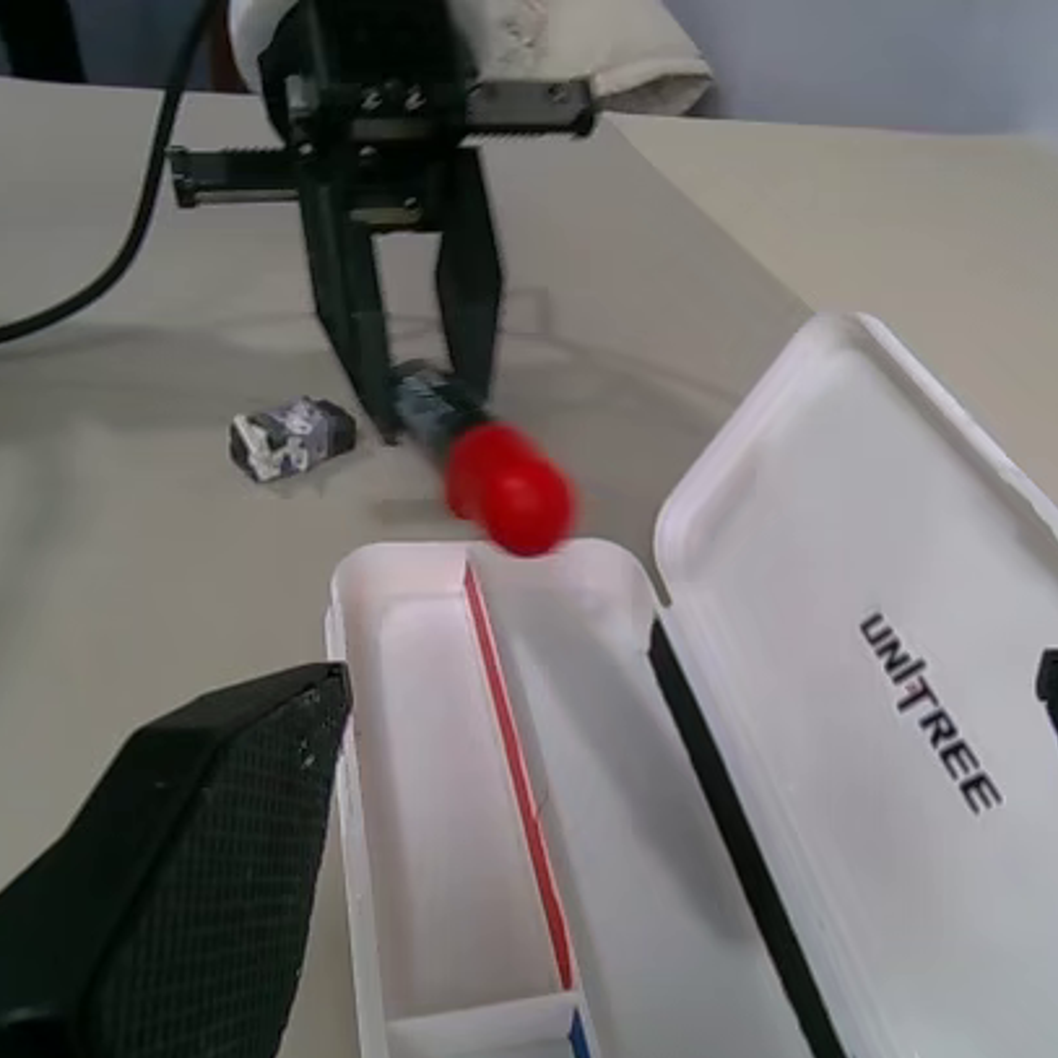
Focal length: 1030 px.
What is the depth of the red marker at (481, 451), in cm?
24.6
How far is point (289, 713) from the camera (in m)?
0.086
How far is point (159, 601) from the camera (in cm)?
27.9
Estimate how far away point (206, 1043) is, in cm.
6.7
